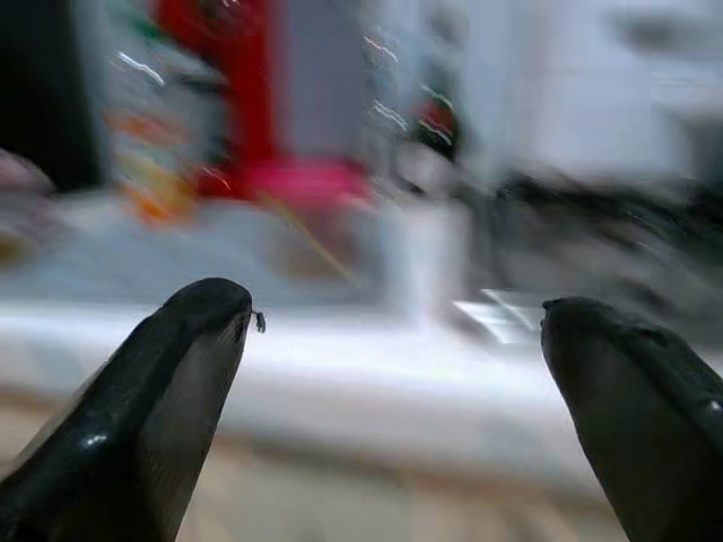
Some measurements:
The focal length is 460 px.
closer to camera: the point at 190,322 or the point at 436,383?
The point at 190,322.

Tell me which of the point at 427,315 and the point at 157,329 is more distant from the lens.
The point at 427,315.

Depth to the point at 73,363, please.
Around 9.6 in.

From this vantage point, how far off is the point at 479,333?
Around 9.3 in.

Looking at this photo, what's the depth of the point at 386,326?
Around 9.9 in.

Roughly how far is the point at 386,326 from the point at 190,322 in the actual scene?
Around 7.3 in.

